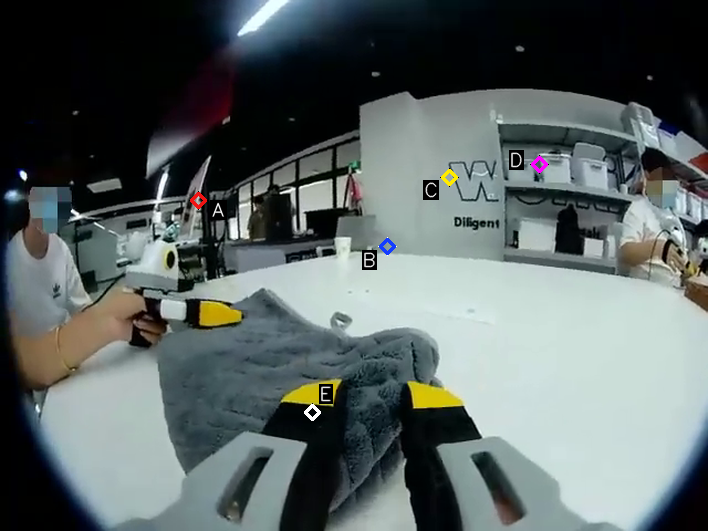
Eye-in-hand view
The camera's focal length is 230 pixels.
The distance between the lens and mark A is 0.499 m.
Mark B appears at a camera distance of 2.791 m.
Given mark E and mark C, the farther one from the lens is mark C.
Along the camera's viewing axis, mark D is 1.379 m out.
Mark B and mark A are 2.409 m apart.
